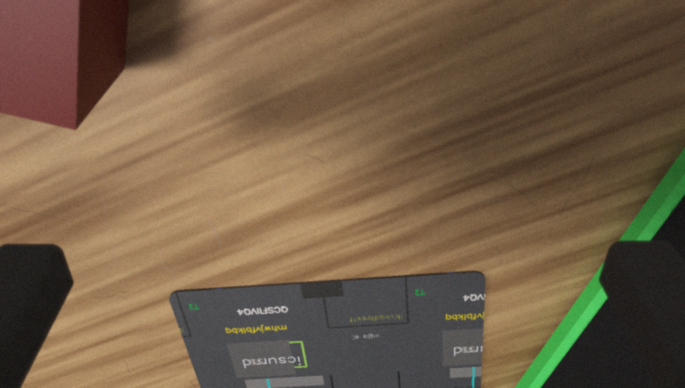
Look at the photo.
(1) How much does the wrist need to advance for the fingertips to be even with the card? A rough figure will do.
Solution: 5 centimeters.
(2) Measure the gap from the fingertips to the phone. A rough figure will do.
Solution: 9 centimeters.
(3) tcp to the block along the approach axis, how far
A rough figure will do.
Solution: 2 centimeters.
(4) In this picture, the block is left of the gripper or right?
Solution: Left.
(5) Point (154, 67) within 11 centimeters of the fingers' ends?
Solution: Yes.
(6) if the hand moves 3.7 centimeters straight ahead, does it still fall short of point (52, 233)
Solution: Yes.
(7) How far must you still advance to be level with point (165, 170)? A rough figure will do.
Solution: 5 centimeters.
